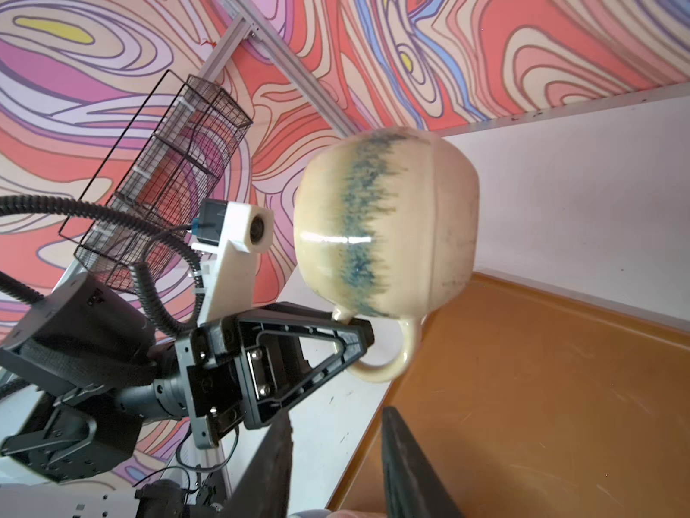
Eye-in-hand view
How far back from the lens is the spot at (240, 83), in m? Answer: Around 0.633 m
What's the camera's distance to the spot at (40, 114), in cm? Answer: Around 47.5 cm
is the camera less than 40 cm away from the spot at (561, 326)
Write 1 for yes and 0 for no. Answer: 1
